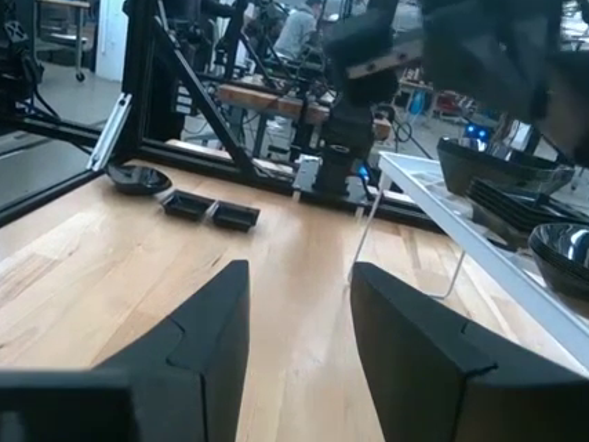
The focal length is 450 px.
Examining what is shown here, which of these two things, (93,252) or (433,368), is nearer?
(433,368)

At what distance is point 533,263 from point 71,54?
404.5 cm

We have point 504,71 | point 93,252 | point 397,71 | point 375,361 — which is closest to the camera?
point 375,361

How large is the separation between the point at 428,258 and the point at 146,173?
431 millimetres

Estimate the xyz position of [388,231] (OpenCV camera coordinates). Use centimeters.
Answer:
(14.6, 1.6, 72.2)

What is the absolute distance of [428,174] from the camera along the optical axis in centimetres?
45.6

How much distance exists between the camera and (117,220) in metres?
0.54

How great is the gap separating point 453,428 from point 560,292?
0.20 meters

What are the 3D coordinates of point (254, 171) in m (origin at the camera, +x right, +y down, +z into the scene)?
(-0.071, -0.085, 0.774)

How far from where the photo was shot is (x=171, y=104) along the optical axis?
836mm

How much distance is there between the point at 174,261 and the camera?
0.48m

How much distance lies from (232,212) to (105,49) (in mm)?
3609

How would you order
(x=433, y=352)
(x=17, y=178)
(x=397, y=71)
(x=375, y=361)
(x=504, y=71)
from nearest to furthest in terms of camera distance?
(x=433, y=352) → (x=375, y=361) → (x=504, y=71) → (x=397, y=71) → (x=17, y=178)

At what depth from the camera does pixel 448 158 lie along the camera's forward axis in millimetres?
409

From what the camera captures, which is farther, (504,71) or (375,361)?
(504,71)

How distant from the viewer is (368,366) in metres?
0.09

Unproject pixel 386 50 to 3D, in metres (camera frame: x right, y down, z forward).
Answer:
(0.057, -0.107, 0.286)

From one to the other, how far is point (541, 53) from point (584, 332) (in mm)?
144

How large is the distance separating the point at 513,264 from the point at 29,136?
0.85 metres

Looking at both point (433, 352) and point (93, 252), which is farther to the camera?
point (93, 252)

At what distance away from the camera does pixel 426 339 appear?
7.0 cm

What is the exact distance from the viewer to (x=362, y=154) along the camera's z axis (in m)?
0.73

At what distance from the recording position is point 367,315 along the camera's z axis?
0.310ft
